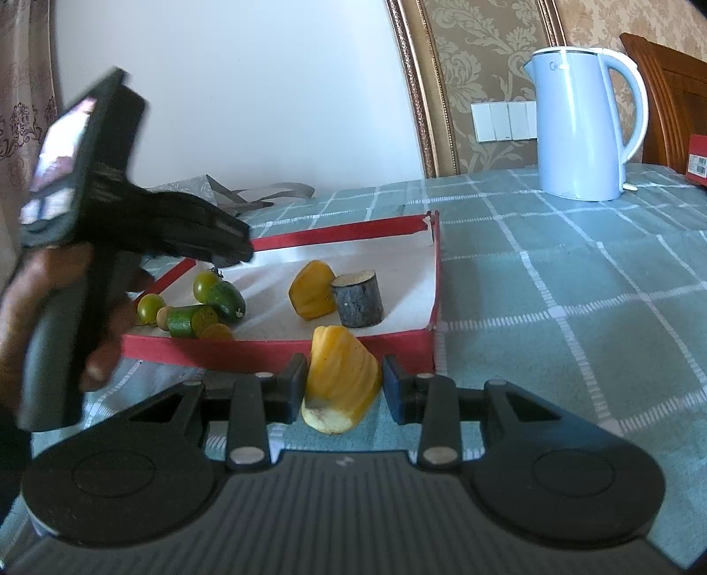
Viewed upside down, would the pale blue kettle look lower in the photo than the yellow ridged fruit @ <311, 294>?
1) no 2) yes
2) yes
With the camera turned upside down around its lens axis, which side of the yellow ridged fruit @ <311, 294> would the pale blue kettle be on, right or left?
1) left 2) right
1) left
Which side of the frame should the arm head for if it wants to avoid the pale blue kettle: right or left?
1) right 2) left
2) left
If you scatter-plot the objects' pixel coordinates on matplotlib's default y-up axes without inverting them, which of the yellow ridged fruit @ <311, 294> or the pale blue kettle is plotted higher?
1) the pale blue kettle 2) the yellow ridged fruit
2) the yellow ridged fruit
